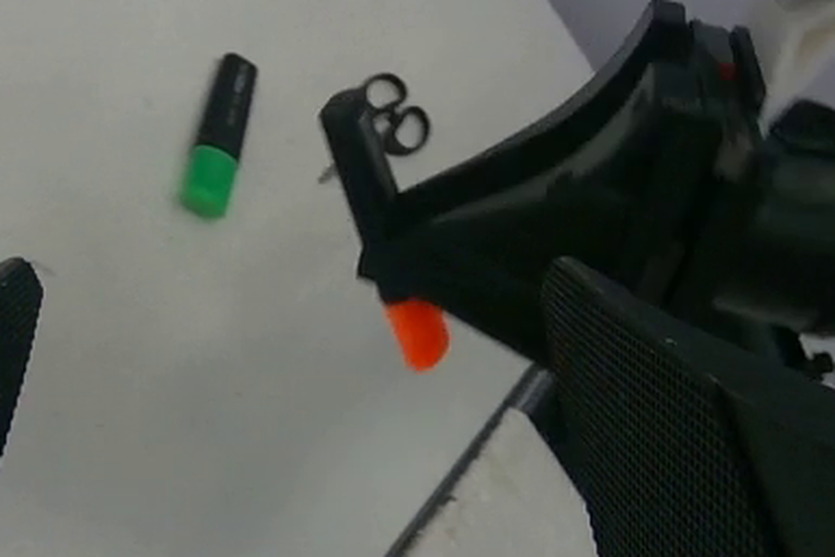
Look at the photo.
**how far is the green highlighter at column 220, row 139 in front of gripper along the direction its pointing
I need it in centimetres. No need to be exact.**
24 cm

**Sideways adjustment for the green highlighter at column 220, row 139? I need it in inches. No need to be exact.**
left 2 in

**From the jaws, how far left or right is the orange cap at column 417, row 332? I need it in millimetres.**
right 41 mm

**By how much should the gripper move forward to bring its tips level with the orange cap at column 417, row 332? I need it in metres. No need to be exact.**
0.08 m

